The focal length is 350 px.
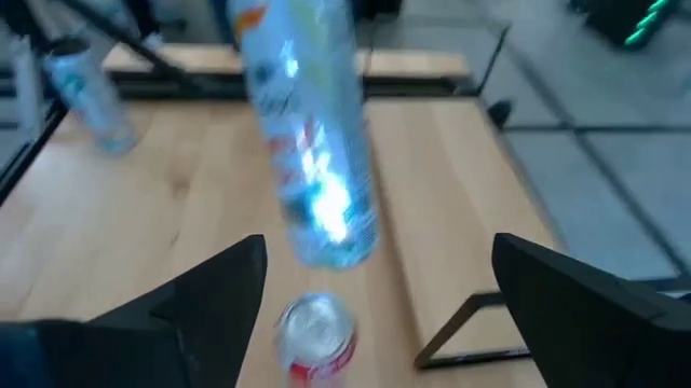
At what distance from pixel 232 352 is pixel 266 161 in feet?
1.563

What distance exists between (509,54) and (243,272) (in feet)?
10.220

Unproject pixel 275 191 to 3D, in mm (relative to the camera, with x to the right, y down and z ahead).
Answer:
(-99, -4, 503)

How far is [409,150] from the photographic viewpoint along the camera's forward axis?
518 millimetres

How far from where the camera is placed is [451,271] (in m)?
0.393

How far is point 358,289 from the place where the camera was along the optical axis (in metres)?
0.417

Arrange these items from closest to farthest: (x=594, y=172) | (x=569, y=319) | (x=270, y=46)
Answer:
(x=569, y=319) → (x=270, y=46) → (x=594, y=172)

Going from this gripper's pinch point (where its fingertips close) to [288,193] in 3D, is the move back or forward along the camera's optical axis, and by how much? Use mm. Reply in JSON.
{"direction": "forward", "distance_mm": 77}

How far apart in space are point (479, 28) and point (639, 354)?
3.337 m

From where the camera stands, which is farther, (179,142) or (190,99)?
(190,99)

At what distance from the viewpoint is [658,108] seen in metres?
2.348

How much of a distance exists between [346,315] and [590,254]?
1.643 meters

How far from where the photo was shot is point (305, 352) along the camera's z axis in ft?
0.827

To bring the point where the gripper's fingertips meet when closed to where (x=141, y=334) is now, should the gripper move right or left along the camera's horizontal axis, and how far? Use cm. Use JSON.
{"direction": "left", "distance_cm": 4.1}

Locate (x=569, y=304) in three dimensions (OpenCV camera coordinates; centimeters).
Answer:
(4.9, 2.4, 7.6)

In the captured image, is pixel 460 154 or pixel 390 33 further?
pixel 390 33

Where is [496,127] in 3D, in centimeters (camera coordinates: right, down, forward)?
(24.6, -10.8, 57.1)

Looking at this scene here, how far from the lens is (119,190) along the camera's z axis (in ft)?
1.587

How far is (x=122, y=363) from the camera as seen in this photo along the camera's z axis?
1.88 inches

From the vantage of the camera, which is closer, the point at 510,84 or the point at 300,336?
the point at 300,336

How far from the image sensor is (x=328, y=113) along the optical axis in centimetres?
16.8

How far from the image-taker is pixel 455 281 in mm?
384

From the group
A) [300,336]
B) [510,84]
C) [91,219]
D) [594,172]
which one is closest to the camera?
[300,336]

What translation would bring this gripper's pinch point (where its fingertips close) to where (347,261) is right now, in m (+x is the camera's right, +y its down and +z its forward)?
(-0.009, 0.020, 0.091)

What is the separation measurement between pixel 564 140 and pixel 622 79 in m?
1.078

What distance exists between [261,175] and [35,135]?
0.356 meters

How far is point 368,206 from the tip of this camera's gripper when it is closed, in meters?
0.091
